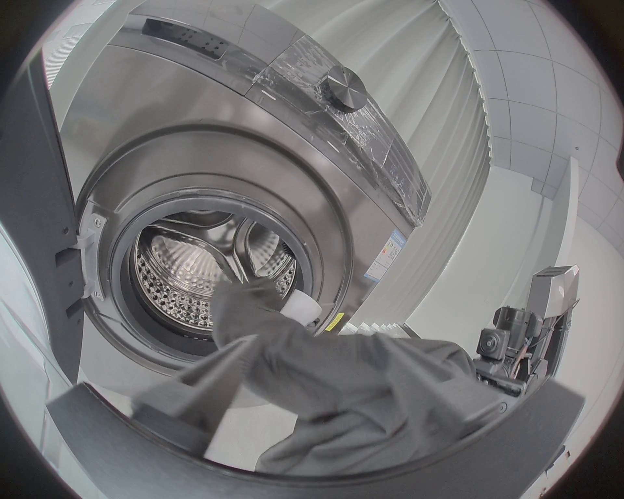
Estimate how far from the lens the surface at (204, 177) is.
about 15.2 cm
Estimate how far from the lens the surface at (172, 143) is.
about 11.9 cm
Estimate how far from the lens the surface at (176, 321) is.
about 27.5 cm
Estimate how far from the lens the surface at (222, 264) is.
about 48.8 cm
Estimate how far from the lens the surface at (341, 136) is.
about 17.6 cm
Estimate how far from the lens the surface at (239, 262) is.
about 51.0 cm
